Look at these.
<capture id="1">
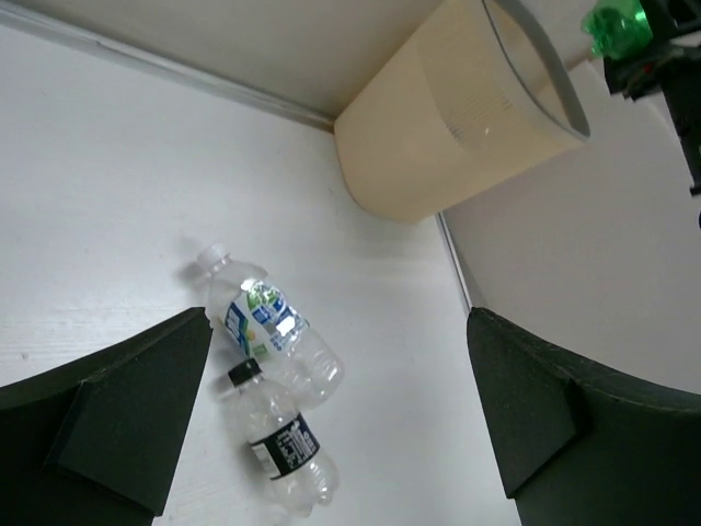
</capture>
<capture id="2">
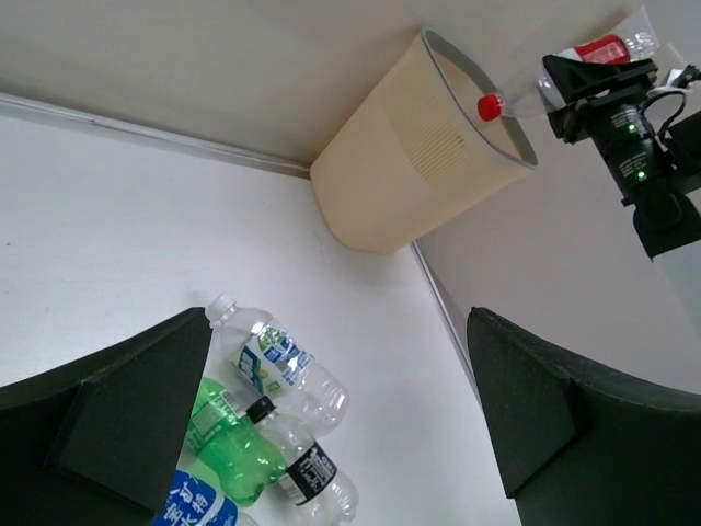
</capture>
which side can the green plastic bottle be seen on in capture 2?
left

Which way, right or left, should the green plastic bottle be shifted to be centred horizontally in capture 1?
left

